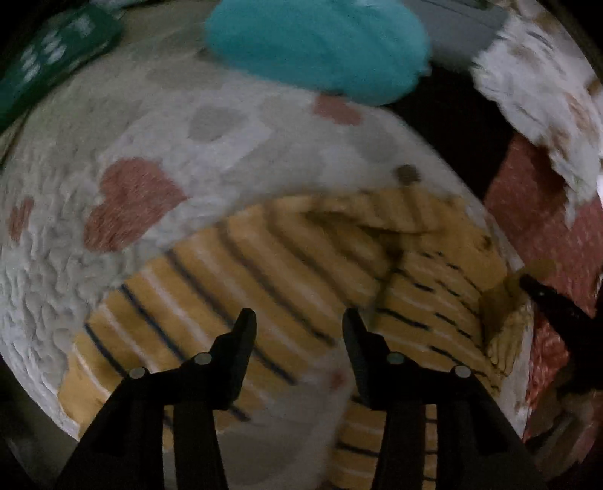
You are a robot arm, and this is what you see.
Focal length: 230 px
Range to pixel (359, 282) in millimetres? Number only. 210
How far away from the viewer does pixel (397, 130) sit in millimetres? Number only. 373
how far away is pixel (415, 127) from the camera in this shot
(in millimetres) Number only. 426
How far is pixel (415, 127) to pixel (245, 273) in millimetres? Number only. 501
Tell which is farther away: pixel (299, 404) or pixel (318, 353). pixel (318, 353)
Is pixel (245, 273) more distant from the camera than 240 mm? No
